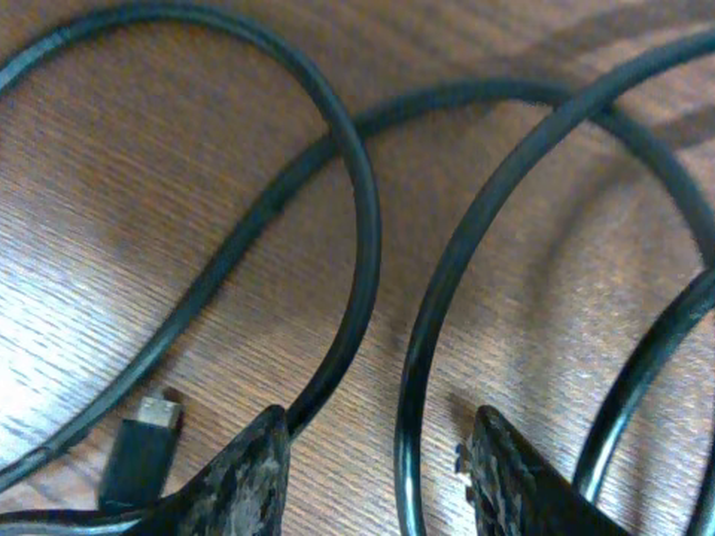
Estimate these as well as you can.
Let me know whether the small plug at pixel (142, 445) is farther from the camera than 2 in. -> Yes
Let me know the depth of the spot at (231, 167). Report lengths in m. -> That's 0.135 m.
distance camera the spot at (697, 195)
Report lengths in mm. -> Approximately 113 mm.
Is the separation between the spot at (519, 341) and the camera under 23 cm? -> Yes
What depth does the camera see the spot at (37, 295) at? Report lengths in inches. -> Roughly 5.7 in.
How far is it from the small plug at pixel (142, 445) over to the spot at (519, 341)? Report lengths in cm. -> The distance is about 10.5 cm.
